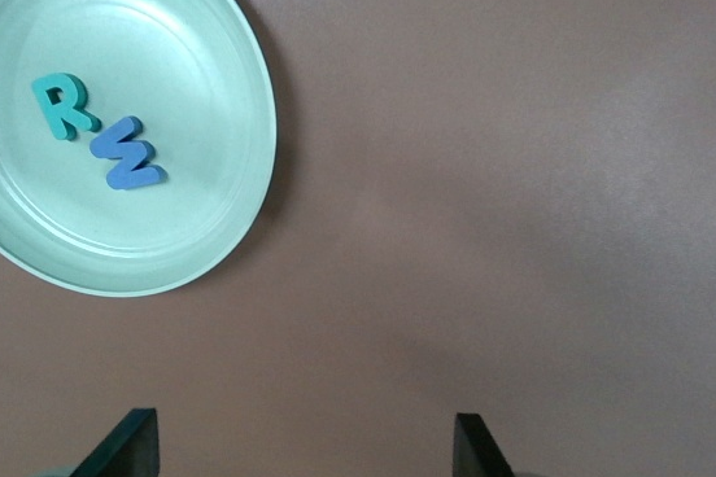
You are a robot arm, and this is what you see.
1. How should I move — left/right, up/down — so the gripper aims at the mint green plate near x=95, y=106 in cm? Answer in a sentence.
The sideways and vertical offset from the gripper's axis to the mint green plate near x=95, y=106 is 12.7cm left and 13.1cm up.
2. Along the line the hand is pointing, how far ahead of the fingertips does the mint green plate near x=95, y=106 lie in cm? Answer in a sentence.
The approach depth from the fingertips to the mint green plate near x=95, y=106 is about 12.8cm.
